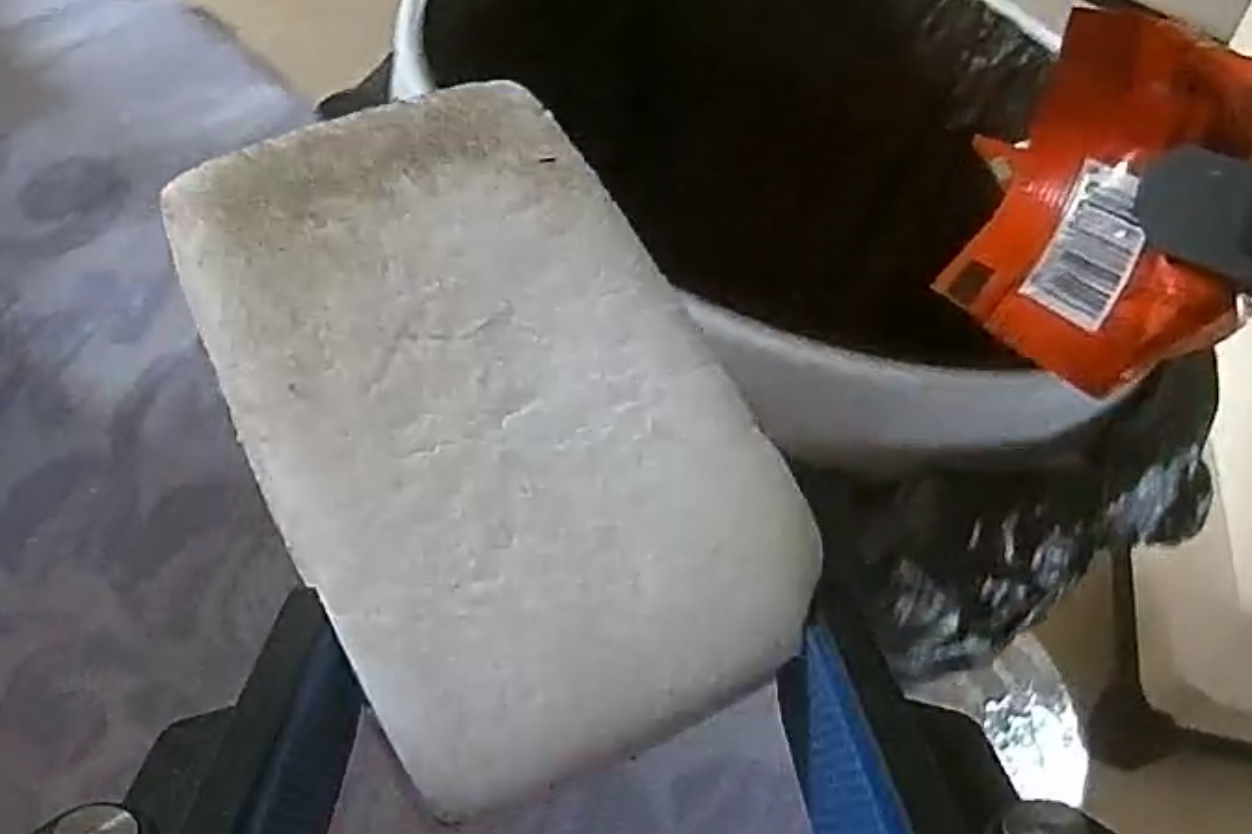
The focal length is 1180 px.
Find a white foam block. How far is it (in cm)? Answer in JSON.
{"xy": [529, 496], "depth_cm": 10.8}
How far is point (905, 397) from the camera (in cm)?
22.2
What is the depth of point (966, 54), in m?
0.360
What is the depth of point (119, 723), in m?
0.172
